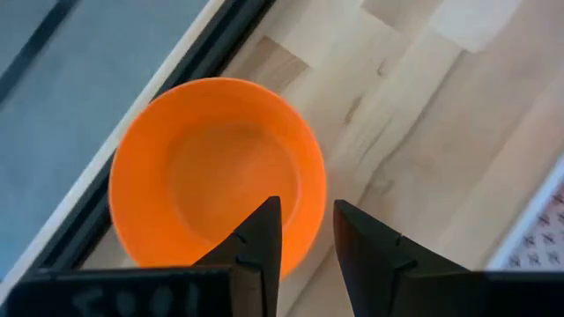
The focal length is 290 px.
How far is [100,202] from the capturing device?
0.193 m

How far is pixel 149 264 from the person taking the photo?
0.151 m

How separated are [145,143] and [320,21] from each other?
0.473ft

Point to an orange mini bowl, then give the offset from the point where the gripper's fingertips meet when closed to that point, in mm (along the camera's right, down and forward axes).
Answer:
(212, 167), offset (-60, -15, 89)

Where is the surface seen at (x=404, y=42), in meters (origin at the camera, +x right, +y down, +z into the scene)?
(0.083, -0.082, 0.196)

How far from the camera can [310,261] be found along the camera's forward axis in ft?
0.626

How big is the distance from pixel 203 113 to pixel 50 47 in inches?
54.16

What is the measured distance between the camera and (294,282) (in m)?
0.191

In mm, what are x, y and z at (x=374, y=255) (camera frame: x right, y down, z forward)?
(22, 23, 69)

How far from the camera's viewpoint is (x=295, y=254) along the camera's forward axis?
0.489ft

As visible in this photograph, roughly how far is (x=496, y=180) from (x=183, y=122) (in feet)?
0.673

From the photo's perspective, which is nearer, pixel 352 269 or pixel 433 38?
pixel 352 269

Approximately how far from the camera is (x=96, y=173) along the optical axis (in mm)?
195

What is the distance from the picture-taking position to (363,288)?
0.076 meters

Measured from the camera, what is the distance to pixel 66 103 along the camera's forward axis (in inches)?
43.59

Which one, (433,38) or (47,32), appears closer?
(433,38)

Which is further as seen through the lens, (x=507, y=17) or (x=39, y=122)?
(x=39, y=122)

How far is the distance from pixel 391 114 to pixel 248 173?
106mm
